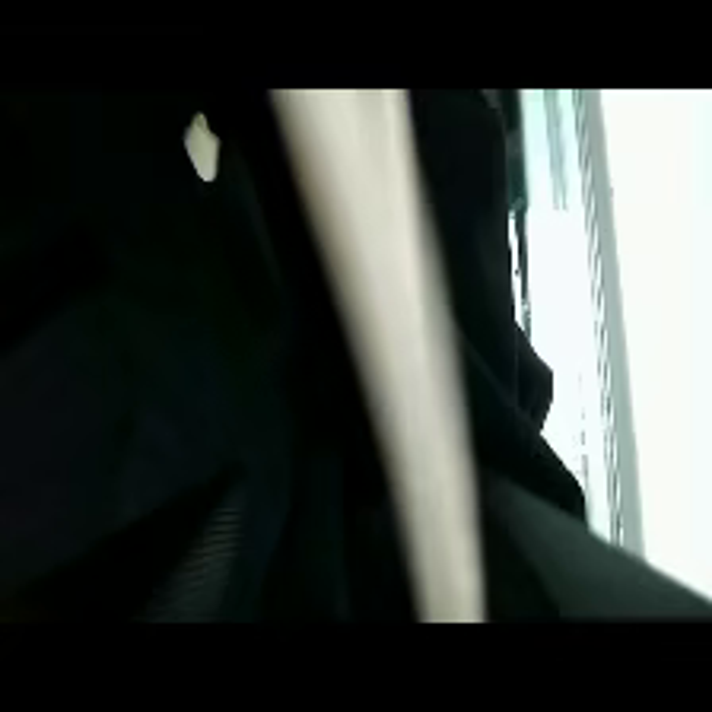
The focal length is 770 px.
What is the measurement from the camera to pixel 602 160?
400 millimetres

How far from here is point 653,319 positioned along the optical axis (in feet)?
1.267

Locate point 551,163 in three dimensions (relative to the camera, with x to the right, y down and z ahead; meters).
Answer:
(0.113, -0.106, 0.393)

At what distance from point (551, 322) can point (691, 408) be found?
8.3 centimetres

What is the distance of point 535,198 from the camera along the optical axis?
388 millimetres

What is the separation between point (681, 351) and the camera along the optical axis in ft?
1.266

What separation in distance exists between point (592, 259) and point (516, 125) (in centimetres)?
7.9

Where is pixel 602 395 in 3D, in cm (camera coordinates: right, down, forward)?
(13.2, 1.3, 37.2)

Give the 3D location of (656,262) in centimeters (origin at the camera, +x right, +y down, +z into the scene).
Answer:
(16.8, -5.5, 39.4)

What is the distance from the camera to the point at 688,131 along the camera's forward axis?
41.7cm

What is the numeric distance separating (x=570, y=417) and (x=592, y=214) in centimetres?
10.8

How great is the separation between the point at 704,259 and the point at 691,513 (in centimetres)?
13.4

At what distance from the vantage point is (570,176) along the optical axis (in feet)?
1.293

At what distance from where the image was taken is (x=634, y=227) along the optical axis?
396 millimetres

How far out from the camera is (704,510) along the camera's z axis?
0.370 m

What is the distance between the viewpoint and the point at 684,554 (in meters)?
0.362

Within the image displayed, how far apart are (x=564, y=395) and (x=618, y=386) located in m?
0.030

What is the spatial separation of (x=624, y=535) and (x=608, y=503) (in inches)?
0.64
